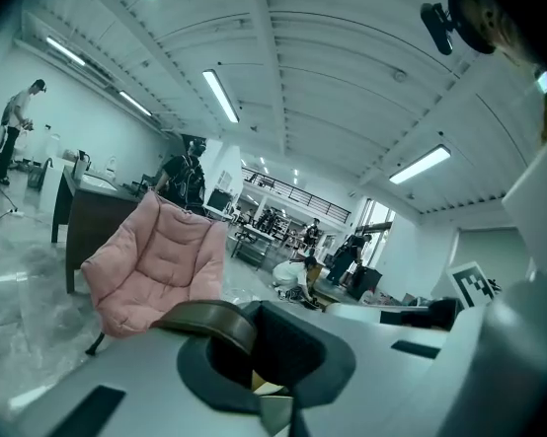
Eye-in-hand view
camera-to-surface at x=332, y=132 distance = 7.8 ft.
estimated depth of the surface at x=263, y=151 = 11.7 ft.
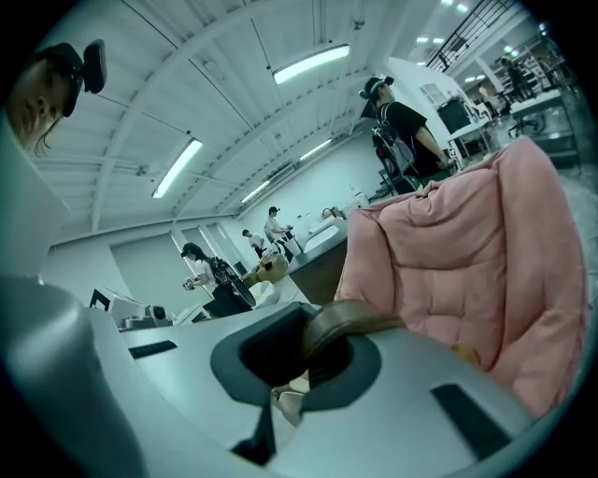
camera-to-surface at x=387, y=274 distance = 1.4 ft.
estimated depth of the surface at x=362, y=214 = 1.7 ft.
